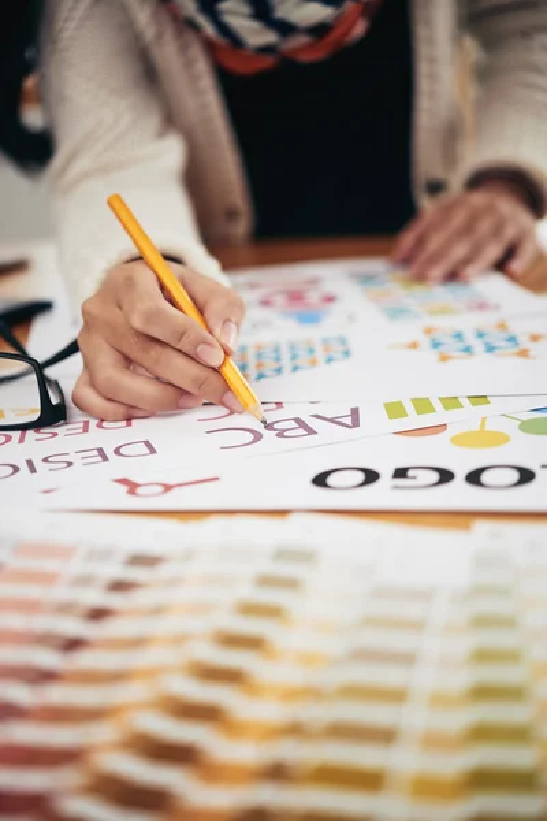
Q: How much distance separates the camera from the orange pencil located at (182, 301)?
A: 61.7 centimeters
